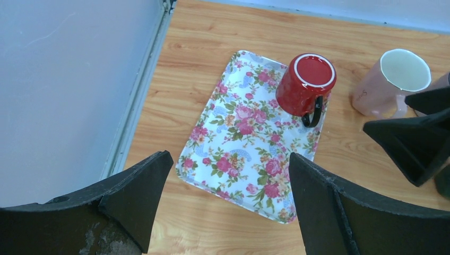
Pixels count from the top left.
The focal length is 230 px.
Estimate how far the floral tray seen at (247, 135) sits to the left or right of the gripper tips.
3.5 cm right
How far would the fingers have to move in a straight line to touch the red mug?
27.7 cm
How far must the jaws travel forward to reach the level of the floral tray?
17.8 cm
